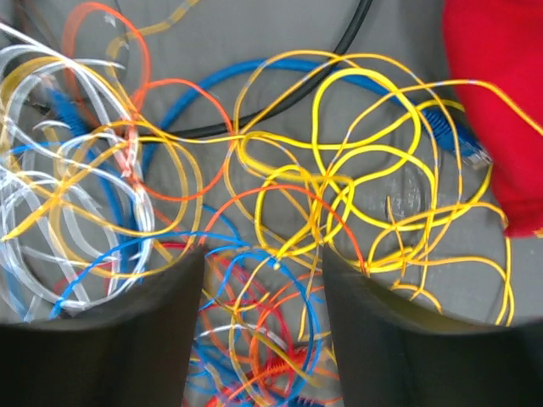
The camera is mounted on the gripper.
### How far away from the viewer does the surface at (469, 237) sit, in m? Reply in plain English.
The surface at (469, 237) has a depth from the camera of 0.20 meters.

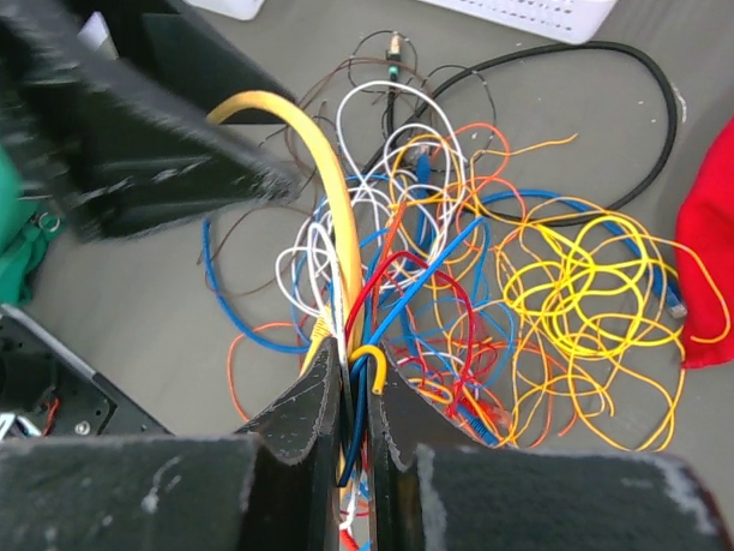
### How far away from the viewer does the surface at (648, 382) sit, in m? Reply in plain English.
The surface at (648, 382) has a depth from the camera of 0.36 meters.

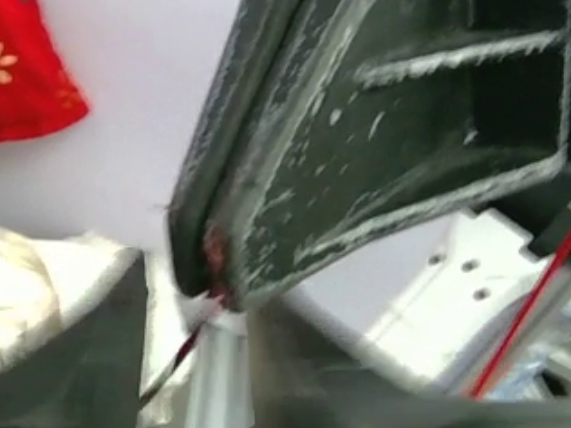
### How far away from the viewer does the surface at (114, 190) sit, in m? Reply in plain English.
The surface at (114, 190) has a depth from the camera of 0.77 meters.

